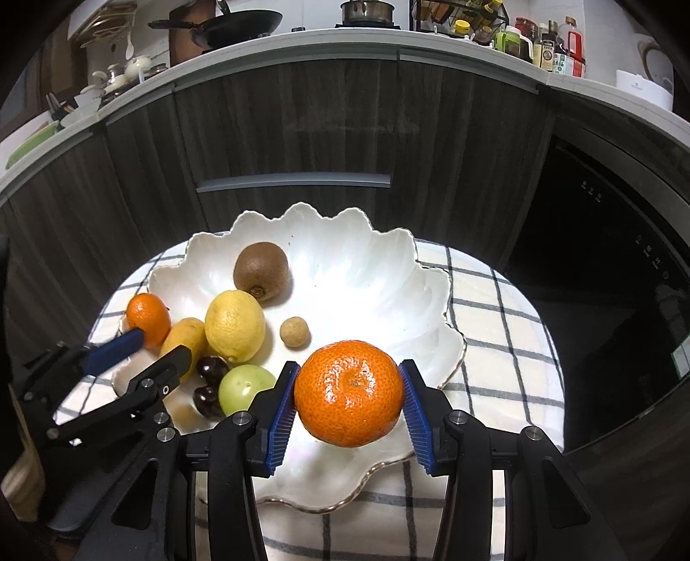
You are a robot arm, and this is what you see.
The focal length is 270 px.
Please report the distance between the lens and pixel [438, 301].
Around 19.8 cm.

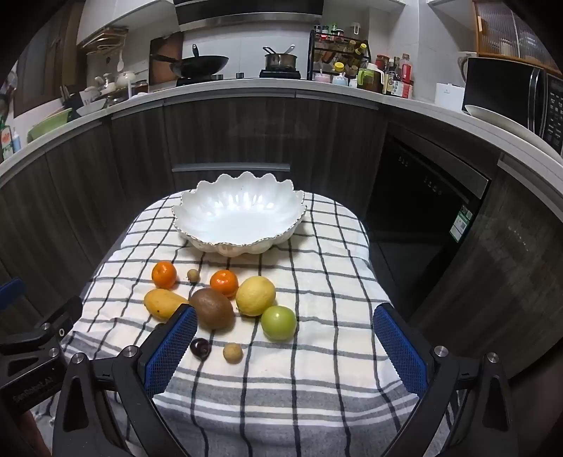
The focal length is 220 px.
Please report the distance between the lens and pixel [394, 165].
Around 73.2 cm.

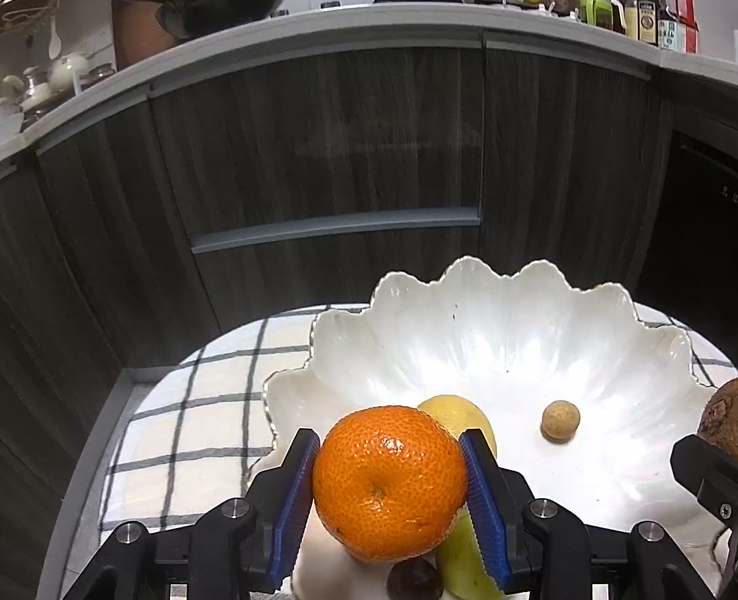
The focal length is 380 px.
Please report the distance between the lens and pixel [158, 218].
Around 67.9 cm.

